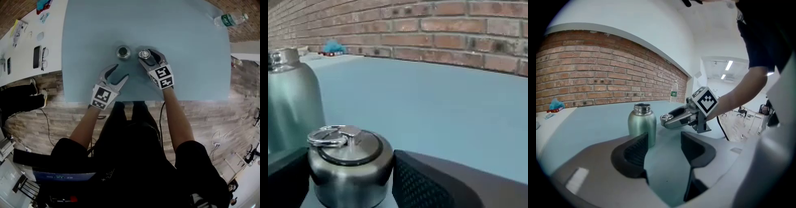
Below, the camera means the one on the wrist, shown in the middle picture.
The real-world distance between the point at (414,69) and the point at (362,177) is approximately 0.47 m.
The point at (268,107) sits 0.10 m from the camera.
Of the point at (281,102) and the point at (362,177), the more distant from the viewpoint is the point at (281,102).
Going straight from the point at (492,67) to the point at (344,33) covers 0.72 m.
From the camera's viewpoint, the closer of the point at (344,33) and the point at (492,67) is the point at (492,67).
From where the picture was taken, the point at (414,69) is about 0.52 m away.
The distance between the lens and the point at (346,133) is 0.08 m.
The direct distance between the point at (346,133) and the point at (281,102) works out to 0.07 m.
